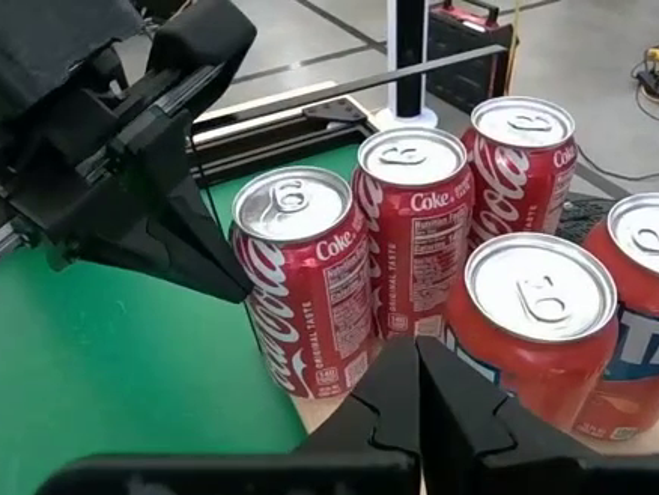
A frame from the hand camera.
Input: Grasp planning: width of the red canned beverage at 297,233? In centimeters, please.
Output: 5.3cm
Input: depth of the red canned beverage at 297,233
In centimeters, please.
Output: 20.6cm
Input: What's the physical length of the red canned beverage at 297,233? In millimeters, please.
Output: 126mm
